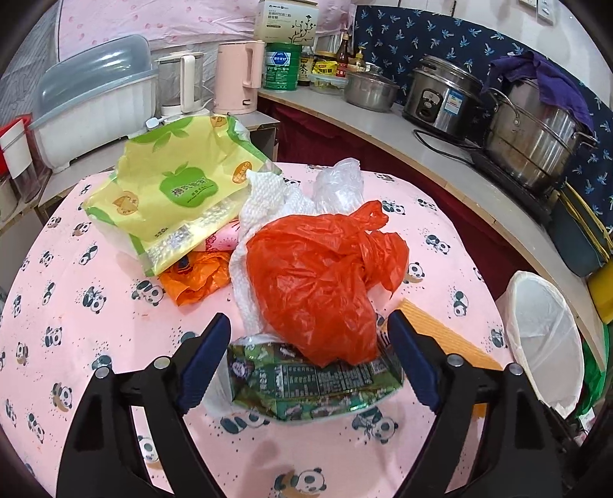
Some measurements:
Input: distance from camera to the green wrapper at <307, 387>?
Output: 13.0 cm
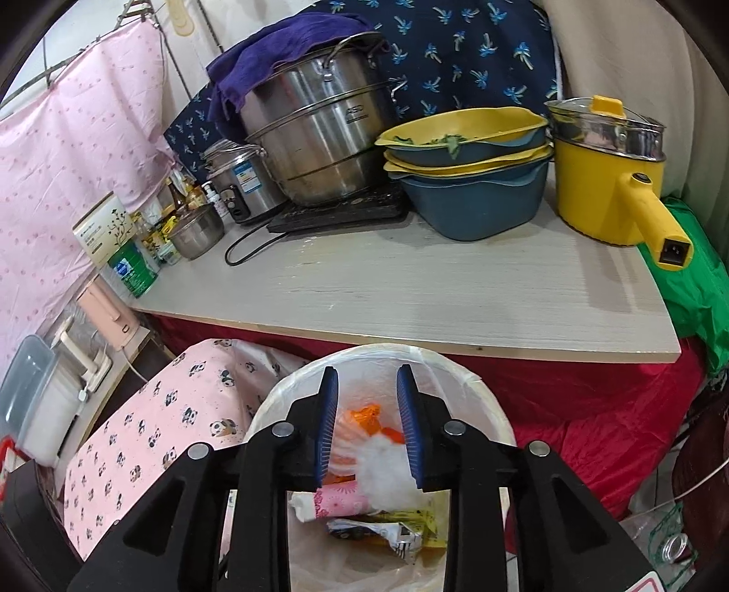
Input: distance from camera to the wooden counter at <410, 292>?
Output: 31.1 cm
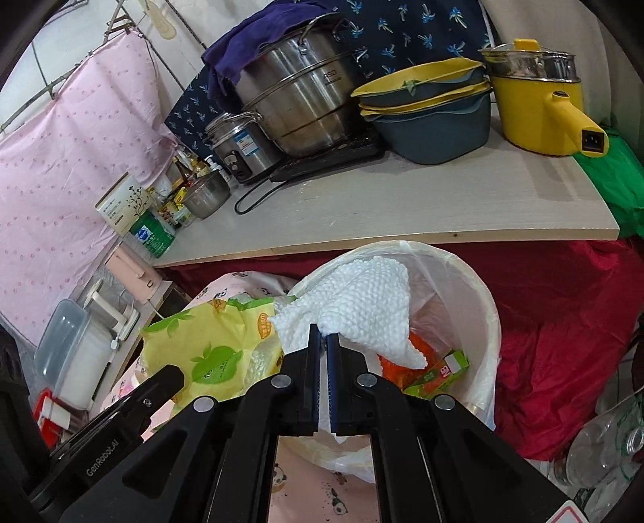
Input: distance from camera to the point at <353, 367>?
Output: 9.0 cm
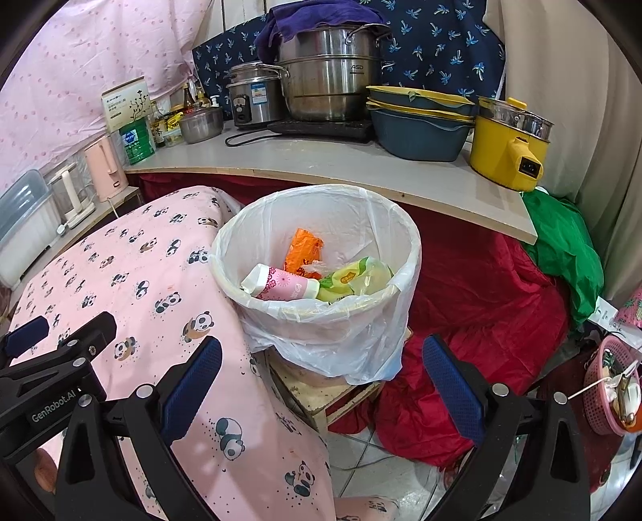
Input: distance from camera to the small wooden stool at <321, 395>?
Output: 40.1 cm
